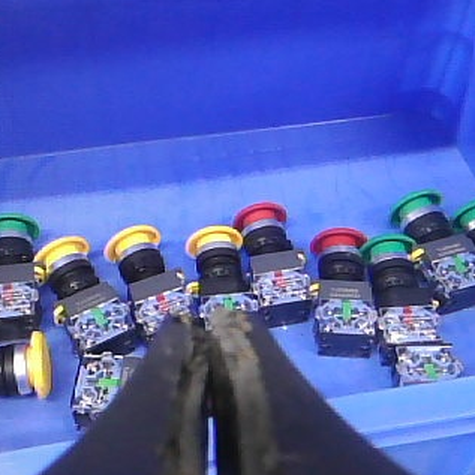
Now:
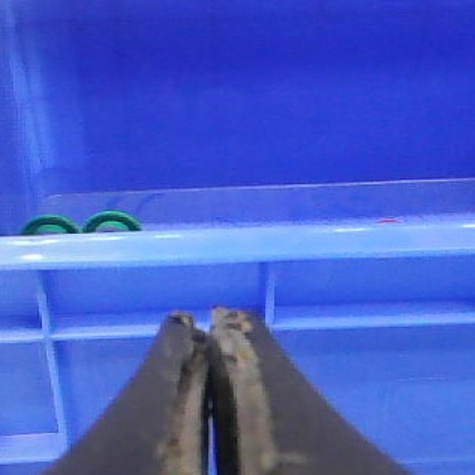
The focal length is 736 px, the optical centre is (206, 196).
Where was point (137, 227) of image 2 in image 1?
[31, 226]
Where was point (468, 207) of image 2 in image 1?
[336, 156]
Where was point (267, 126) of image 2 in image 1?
[150, 93]
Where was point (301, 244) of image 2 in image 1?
hidden
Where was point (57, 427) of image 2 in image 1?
out of view
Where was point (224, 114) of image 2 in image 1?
[106, 86]
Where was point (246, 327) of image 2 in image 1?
on the gripper
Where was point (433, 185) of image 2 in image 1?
[307, 129]
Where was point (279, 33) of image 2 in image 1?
[155, 14]
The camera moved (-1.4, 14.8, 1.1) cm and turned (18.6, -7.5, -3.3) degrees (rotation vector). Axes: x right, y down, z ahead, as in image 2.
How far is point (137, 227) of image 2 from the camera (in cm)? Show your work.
Match in image 1: (31, 226)
Lens distortion: small
With the camera's turn undone = (31, 226) rotated by (-18.6, 7.5, 3.3) degrees = (114, 466)
Disparity in y = 466 − 227 = 239 px
Pixels from centre = 466 − 196 = 270 px
Depth = (focal length × move down − pixels from centre × move ahead) / disparity = (736 × 14.8 − 270 × 1.1) / 239 = (10892.8 − 297) / 239 = 10595.8 / 239 = 44.3 cm
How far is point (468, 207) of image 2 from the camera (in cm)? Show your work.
Match in image 1: (336, 156)
Lens distortion: small
With the camera's turn undone = (336, 156) rotated by (-18.6, 7.5, 3.3) degrees = (441, 414)
Disparity in y = 414 − 207 = 207 px
Pixels from centre = 414 − 196 = 218 px
Depth = (focal length × move down − pixels from centre × move ahead) / disparity = (736 × 14.8 − 218 × 1.1) / 207 = (10892.8 − 239.8) / 207 = 10653 / 207 = 51.5 cm
